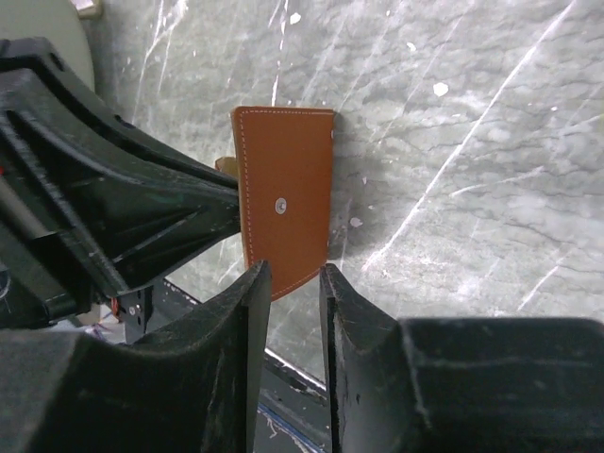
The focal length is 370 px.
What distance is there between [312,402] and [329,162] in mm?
193

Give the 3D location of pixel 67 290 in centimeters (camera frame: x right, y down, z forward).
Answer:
(-9.8, 2.7, 14.8)

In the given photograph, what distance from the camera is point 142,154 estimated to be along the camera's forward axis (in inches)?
6.38

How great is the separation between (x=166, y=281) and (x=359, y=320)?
352mm

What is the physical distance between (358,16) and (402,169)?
0.095m

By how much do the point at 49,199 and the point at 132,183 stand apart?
0.103 feet

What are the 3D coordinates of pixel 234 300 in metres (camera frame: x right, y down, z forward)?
(-0.020, 0.021, 0.101)

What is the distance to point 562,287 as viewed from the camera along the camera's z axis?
185 millimetres

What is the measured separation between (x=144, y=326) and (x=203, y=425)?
40.3 centimetres

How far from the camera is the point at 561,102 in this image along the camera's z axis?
0.563 ft

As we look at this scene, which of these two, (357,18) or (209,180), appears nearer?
(209,180)

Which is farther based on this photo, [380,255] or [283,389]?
[283,389]

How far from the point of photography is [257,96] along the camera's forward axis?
277 millimetres

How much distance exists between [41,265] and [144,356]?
123mm

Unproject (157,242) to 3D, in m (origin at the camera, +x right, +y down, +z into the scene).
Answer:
(-0.073, 0.009, 0.179)

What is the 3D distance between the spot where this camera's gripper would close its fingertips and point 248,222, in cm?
4.9

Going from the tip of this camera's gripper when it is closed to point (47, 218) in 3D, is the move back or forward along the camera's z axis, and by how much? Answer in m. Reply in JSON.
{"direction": "back", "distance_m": 0.021}

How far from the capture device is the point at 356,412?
0.061 meters

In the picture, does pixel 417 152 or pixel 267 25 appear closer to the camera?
pixel 417 152

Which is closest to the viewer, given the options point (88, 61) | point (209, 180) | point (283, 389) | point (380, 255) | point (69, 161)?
point (69, 161)

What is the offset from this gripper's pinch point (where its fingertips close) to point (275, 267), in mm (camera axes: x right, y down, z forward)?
(-16, 7, 57)

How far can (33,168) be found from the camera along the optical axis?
0.122 metres

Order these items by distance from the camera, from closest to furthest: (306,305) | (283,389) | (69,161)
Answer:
(69,161)
(306,305)
(283,389)

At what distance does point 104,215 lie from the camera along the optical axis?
157 mm

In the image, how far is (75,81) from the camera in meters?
0.146

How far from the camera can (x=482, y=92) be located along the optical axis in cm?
19.0

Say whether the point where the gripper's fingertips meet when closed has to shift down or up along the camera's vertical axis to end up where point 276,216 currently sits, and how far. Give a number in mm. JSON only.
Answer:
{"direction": "up", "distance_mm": 21}
